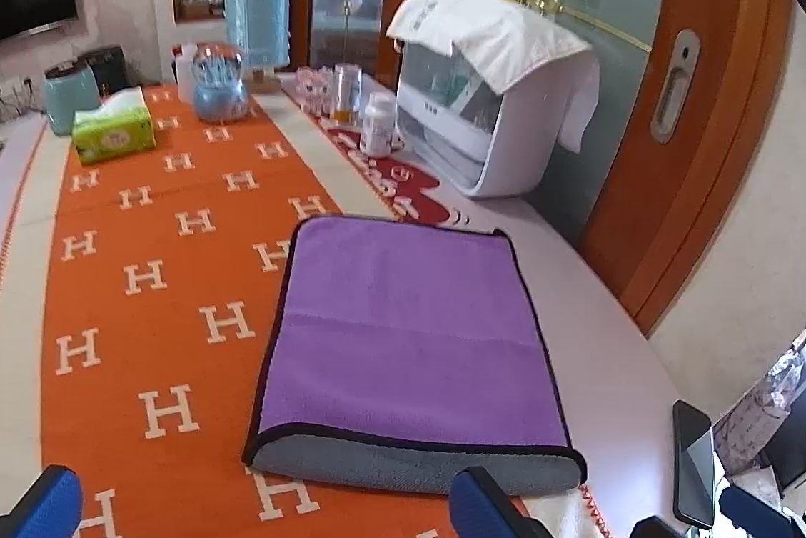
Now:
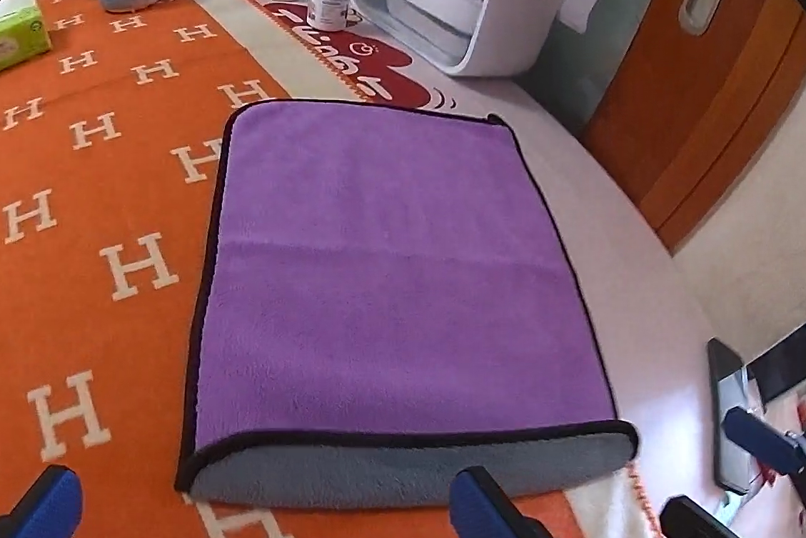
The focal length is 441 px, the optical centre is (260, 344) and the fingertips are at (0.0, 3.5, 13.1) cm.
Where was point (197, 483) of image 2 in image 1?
[257, 457]
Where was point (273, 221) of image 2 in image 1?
[322, 302]
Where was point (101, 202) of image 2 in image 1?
[200, 276]
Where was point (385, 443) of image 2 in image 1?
[388, 443]
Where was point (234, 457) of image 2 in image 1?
[284, 440]
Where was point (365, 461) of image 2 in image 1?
[372, 454]
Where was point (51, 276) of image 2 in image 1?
[162, 321]
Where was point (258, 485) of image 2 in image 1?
[298, 462]
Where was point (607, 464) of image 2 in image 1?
[556, 480]
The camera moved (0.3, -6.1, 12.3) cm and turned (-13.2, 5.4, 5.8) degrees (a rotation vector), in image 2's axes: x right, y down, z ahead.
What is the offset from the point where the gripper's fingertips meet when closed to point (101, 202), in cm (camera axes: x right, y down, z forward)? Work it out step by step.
Same point in image 1: (200, 276)
Lens distortion: too large to triangulate
Depth by eye: about 31.4 cm
Right of the camera: about -12.4 cm
Down from the camera: about -11.1 cm
From the fingertips = (right, down, depth) - fingertips = (-12.4, -11.1, 31.4) - (0.0, 3.5, 13.1) = (-12.4, -14.6, 18.3) cm
Is that point where the fingertips would close? no
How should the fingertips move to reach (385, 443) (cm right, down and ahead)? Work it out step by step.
Same point in image 1: (388, 443)
Lens distortion: small
Corrected for the turn = (388, 443) rotated by (13.2, -5.4, -5.8) degrees = (346, 328)
Disparity in y = 328 - 443 = -115 px
Pixels from centre = 328 - 344 = -16 px
Depth = (focal length * move down - pixels from centre * move ahead) / disparity = (441 * (-6.1) - (-16) * 12.3) / (-115) = (-2690.1 - (-196.8)) / (-115) = -2493.3 / (-115) = 21.7 cm
Right of the camera: about 6.5 cm
Down from the camera: about 5.1 cm
From the fingertips = (right, down, depth) - fingertips = (6.5, 5.1, 21.7) - (0.0, 3.5, 13.1) = (6.5, 1.6, 8.6) cm
Is that point where the fingertips would close? no
